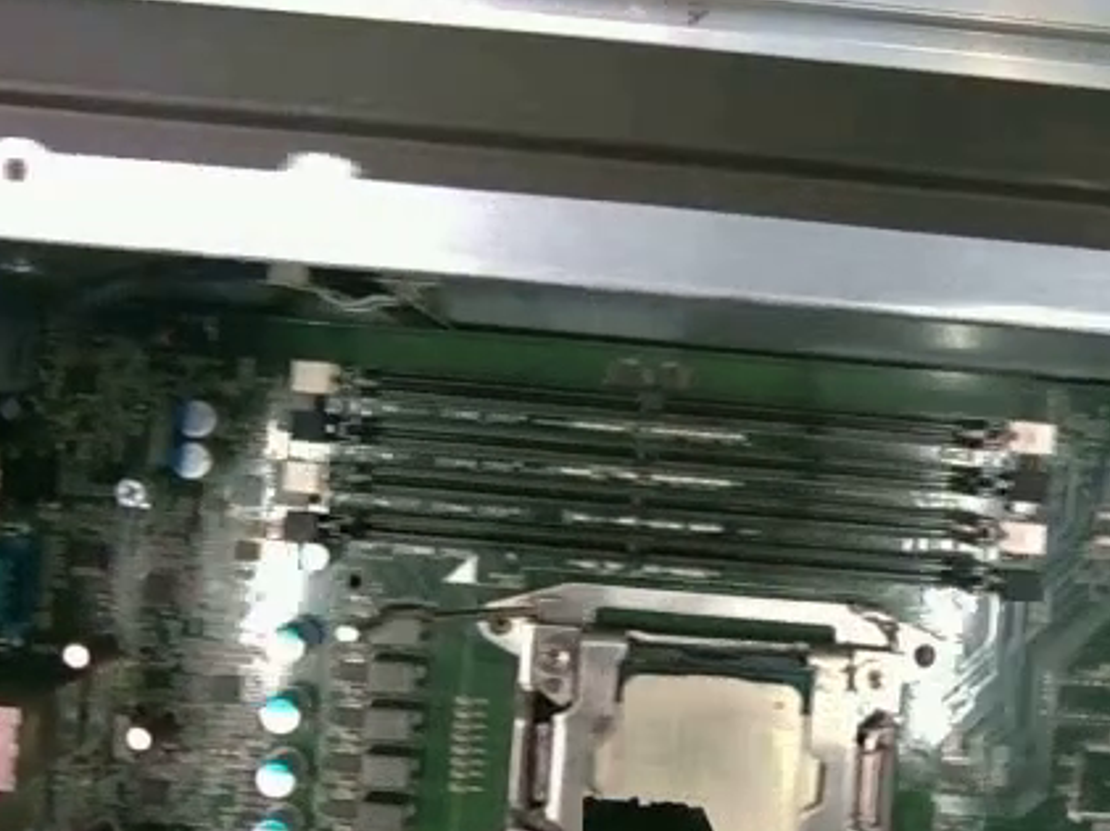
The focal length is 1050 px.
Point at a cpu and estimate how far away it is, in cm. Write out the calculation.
Pixel: (715, 745)
Opposite edges: (596, 760), (811, 789)
Size in pixels = sqrt((811 - 596)**2 + (789 - 760)**2) = 217 px
Actual size ~ 4.8 cm
Distance = focal length * actual size / size in pixels = 1050 * 4.8 / 217 = 23.2 cm
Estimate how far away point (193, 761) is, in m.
0.232
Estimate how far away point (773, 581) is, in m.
0.232
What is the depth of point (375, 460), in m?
0.228
